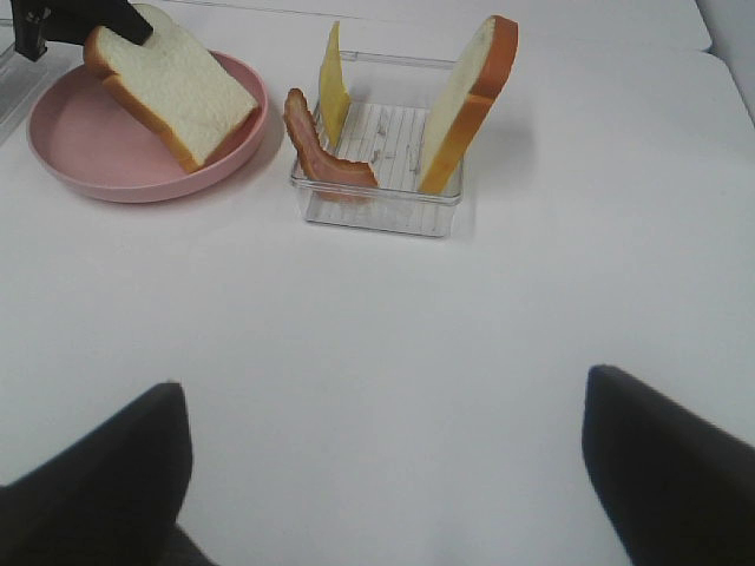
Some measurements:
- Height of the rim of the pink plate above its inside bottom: 0.025 m
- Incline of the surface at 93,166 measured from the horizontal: 1°
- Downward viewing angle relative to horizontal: 52°
